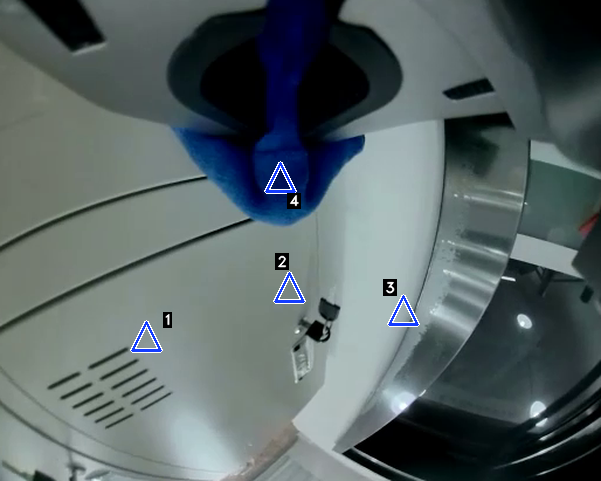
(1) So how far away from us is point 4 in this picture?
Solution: 92 mm.
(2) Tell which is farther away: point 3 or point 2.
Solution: Point 3.
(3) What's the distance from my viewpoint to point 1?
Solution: 71 mm.
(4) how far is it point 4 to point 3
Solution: 217 mm.
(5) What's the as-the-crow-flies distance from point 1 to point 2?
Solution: 117 mm.
